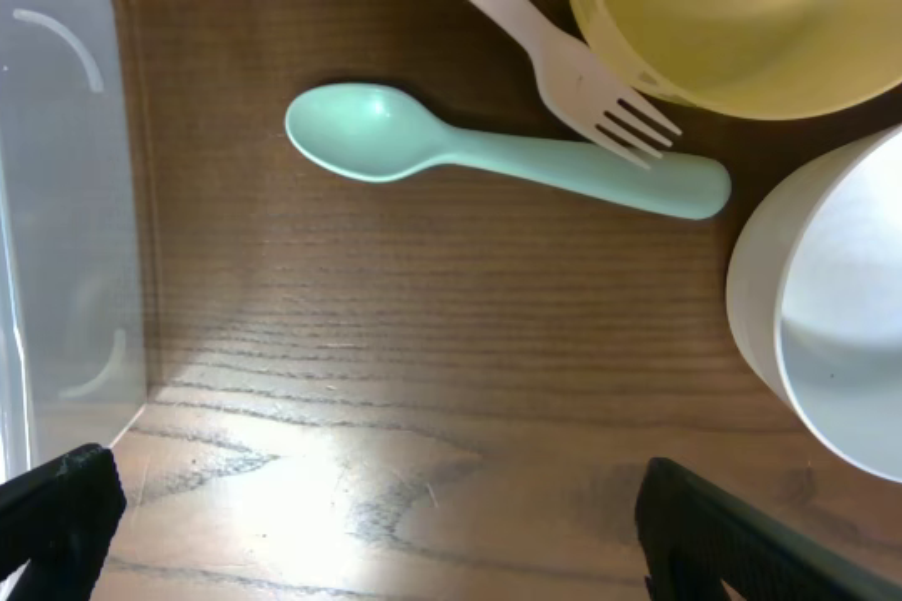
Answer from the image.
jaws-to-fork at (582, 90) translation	7 centimetres right; 6 centimetres up; 13 centimetres forward
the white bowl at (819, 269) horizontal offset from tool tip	17 centimetres right
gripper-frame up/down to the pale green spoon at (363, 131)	5 centimetres up
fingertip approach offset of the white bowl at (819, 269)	12 centimetres
